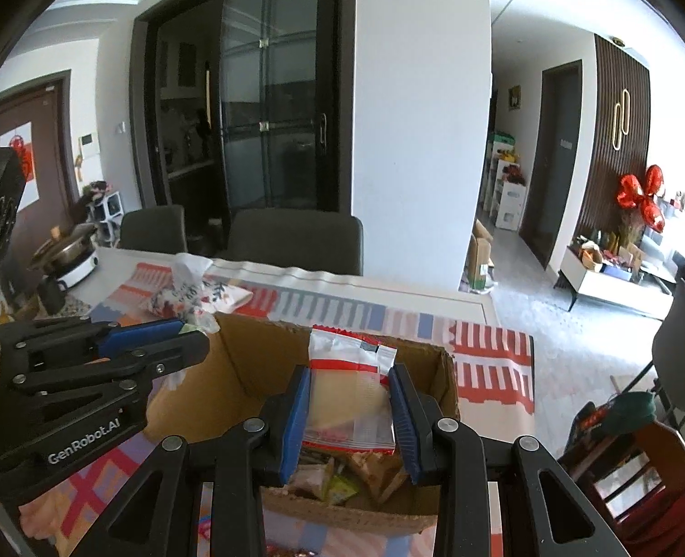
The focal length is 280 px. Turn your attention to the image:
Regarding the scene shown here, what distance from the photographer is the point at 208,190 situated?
7.681 ft

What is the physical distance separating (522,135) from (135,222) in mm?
3922

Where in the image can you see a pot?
(69, 256)

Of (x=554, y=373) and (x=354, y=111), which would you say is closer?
(x=354, y=111)

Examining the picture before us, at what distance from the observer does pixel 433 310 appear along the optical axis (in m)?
0.511

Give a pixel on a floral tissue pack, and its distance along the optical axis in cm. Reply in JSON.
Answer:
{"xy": [196, 292], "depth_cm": 45.1}

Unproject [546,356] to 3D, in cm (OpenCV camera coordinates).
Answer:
(122.6, 45.0, 130.3)

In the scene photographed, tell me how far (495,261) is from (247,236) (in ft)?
7.565

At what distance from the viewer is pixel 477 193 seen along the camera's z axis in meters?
1.143

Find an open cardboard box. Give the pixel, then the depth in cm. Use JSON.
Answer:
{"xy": [246, 365], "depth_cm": 29.6}

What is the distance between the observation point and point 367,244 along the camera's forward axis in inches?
55.61

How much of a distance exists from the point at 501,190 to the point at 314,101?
8.745 ft

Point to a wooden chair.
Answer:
(627, 442)

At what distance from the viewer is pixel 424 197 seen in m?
1.217

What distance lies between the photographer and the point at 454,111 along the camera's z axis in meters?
0.980

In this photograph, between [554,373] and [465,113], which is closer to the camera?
[465,113]

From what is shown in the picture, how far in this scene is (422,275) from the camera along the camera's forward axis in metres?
1.427

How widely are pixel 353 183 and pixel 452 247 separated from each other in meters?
0.570

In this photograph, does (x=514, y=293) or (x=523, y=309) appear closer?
(x=523, y=309)

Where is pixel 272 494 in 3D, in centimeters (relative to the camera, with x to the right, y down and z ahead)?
(-4.2, 12.4, 12.3)

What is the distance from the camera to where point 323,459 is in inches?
9.95
